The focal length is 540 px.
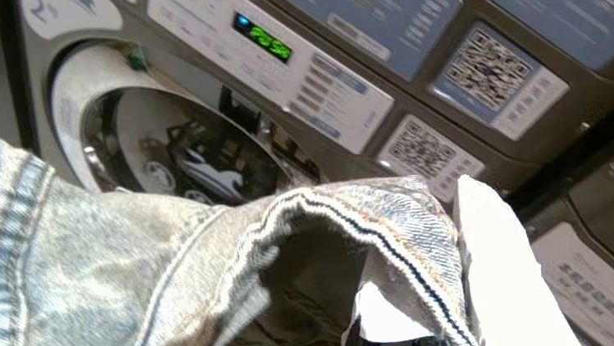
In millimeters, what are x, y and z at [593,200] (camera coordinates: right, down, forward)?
(287, 26, 509)

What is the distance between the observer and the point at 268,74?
61.6 centimetres

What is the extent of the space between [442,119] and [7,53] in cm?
75.5

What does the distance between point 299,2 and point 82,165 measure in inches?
23.38

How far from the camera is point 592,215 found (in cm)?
51.4

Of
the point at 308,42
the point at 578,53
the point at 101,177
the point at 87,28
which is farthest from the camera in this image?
the point at 101,177

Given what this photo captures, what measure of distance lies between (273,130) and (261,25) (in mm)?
156

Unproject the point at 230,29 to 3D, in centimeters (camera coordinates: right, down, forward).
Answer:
(-7.5, -14.8, 60.0)

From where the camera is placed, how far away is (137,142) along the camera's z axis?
2.915 feet

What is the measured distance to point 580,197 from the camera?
523 mm

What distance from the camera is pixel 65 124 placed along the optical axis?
0.925m

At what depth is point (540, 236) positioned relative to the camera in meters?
0.574

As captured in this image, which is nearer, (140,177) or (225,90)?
(225,90)

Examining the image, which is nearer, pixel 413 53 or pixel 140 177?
pixel 413 53

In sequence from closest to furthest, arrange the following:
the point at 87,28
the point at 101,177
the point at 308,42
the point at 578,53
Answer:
the point at 578,53
the point at 308,42
the point at 87,28
the point at 101,177

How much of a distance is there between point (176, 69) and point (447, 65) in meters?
0.350

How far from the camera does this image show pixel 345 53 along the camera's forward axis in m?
0.545

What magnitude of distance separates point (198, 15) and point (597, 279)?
0.512 m

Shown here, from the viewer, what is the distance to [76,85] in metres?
0.845

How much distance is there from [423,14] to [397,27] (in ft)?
0.097

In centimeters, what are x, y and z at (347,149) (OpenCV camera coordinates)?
(4.9, -2.7, 64.1)

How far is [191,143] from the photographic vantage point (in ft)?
2.686

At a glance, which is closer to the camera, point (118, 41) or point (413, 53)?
point (413, 53)
